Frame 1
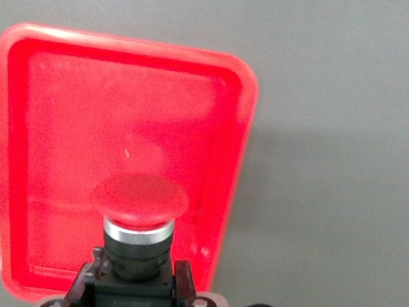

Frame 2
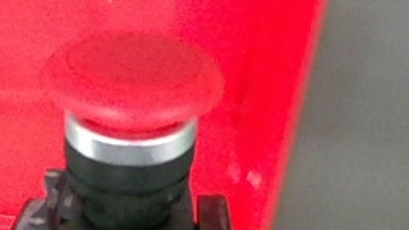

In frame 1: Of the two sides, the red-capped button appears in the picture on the left.
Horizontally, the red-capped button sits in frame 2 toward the left.
